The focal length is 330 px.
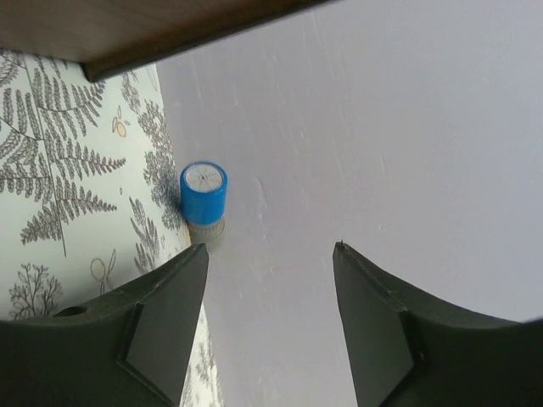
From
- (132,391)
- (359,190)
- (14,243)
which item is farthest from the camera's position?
(359,190)

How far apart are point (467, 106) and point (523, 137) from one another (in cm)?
4.4

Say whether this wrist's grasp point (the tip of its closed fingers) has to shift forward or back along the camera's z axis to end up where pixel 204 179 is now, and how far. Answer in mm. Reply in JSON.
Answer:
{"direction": "forward", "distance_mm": 43}

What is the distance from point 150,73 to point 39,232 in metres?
0.145

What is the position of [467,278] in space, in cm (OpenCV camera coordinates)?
(14.1, 5.2, 23.9)

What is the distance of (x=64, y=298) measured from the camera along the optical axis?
0.108m

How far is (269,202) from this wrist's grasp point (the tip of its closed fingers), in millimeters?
104

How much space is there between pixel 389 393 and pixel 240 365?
187mm

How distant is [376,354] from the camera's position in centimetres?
9.0

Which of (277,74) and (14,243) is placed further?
(277,74)

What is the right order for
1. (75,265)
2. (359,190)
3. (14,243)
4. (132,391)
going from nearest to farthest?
(132,391), (14,243), (75,265), (359,190)

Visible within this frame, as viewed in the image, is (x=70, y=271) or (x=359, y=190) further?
(x=359, y=190)

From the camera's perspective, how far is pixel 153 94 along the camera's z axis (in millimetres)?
210

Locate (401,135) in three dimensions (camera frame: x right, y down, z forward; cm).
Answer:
(9.6, -5.3, 24.6)

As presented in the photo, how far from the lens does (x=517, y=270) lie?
23.4 cm

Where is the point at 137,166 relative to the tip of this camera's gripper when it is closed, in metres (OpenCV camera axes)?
(-0.068, -0.040, 0.024)

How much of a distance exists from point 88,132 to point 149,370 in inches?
4.04

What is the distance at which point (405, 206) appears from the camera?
245 millimetres

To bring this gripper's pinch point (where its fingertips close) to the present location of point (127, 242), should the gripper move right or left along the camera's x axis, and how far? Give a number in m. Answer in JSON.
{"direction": "left", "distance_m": 0.063}

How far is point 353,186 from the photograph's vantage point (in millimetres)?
248

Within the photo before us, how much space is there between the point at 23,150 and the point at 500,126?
0.278 metres

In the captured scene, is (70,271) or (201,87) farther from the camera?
(201,87)

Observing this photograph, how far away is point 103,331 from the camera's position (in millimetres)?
61

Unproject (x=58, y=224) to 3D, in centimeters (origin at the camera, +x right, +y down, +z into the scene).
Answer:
(-7.3, 0.6, 11.2)

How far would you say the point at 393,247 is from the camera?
244mm

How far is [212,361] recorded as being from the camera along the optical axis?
20.6cm

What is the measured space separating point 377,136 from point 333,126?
0.033m
